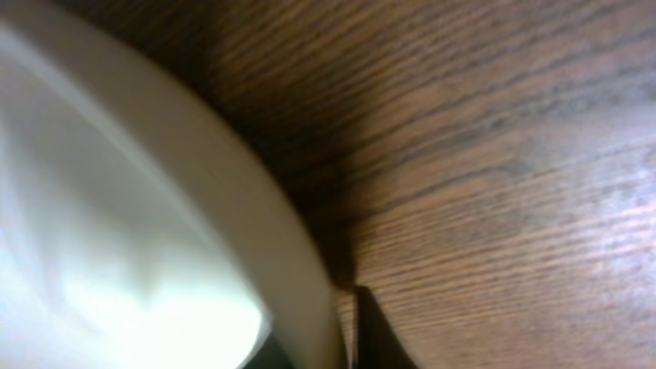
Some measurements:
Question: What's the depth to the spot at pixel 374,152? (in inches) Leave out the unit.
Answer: 3.3

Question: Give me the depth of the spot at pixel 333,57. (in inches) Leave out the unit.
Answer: 3.0

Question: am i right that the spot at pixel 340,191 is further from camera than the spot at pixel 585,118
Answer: yes

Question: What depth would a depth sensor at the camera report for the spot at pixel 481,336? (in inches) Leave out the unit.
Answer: 3.8

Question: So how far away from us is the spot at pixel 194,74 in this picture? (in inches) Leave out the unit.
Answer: 3.4

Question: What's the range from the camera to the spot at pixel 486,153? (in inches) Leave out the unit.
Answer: 3.0

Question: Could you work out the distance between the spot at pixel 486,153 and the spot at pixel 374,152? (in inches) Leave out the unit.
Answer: 1.0

